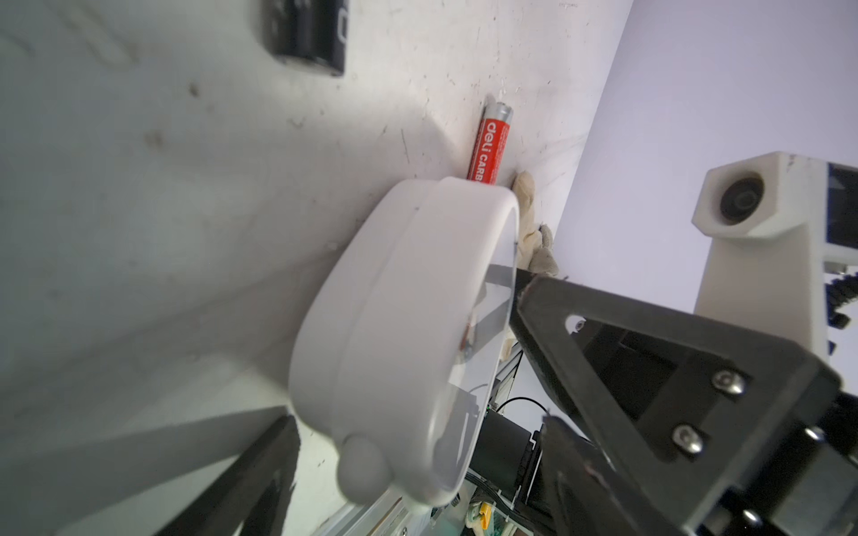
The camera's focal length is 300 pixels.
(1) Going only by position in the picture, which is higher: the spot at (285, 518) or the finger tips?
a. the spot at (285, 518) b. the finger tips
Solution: b. the finger tips
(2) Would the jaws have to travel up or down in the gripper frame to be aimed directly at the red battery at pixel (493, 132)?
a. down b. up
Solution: b. up
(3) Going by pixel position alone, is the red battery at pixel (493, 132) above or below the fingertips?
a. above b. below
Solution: a. above
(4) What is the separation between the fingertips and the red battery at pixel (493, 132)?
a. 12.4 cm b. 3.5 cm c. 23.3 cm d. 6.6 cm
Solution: a. 12.4 cm
